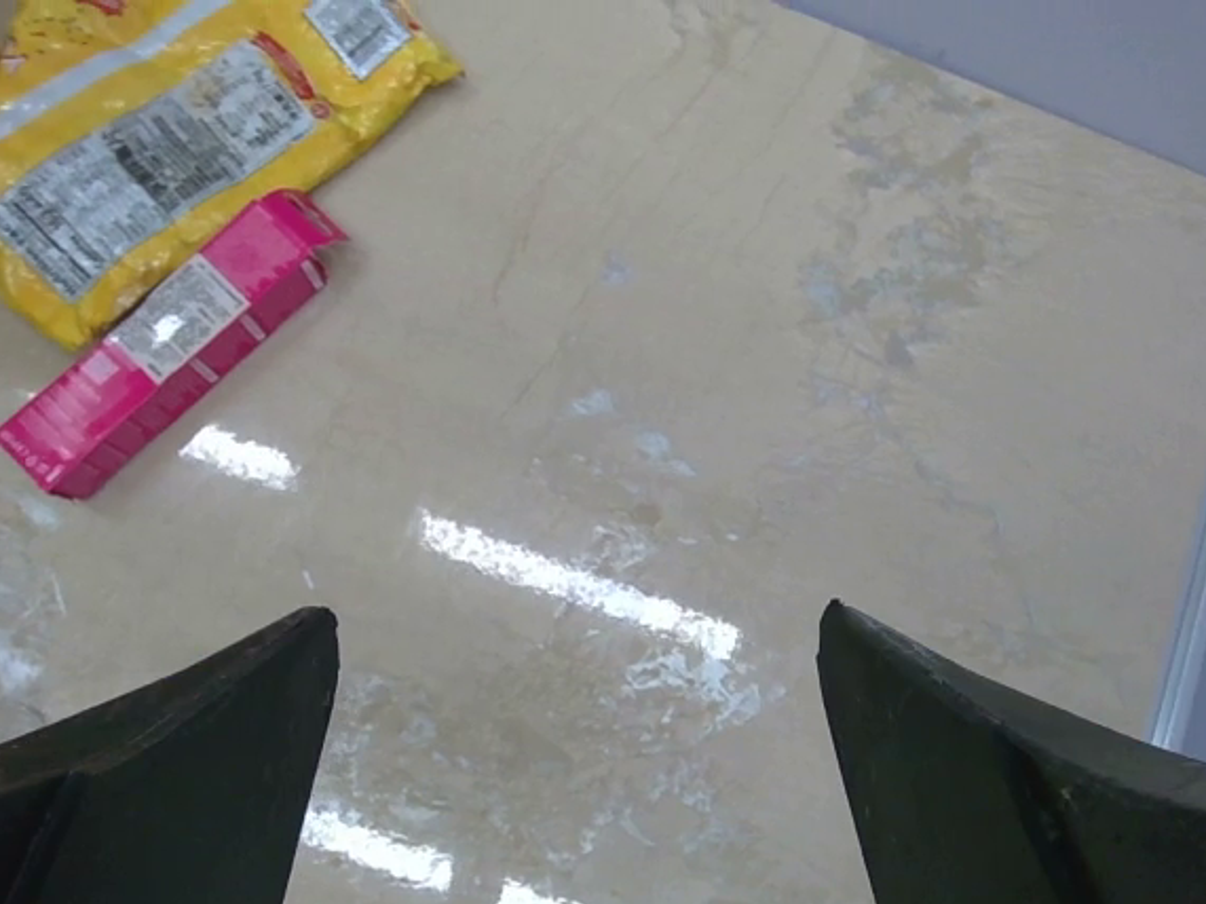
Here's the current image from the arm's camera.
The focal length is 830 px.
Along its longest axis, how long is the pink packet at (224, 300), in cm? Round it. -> Approximately 17cm.
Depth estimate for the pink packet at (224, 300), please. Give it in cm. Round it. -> The camera is 37cm from the pink packet at (224, 300).
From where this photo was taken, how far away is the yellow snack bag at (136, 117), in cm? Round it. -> Depth: 38cm.
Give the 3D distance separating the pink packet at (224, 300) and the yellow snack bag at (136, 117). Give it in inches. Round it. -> About 4in apart.
